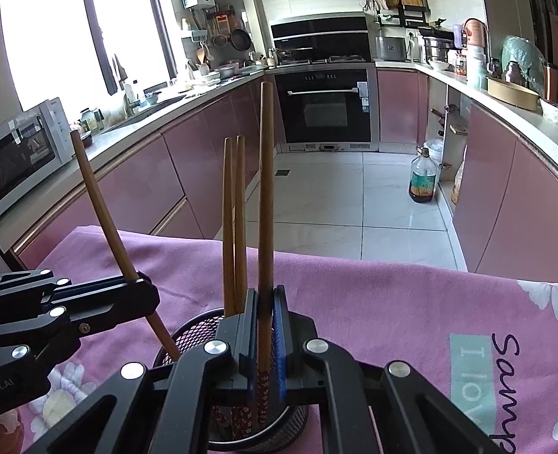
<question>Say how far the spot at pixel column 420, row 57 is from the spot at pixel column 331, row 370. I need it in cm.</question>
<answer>231.9</answer>
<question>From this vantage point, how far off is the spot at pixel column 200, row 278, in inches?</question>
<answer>11.7</answer>
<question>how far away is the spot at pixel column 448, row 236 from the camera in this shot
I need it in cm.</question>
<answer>122.8</answer>
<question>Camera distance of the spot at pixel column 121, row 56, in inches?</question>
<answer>50.0</answer>
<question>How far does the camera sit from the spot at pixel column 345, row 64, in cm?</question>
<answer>168.2</answer>
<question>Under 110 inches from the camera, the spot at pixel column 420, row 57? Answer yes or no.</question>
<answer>Yes.</answer>
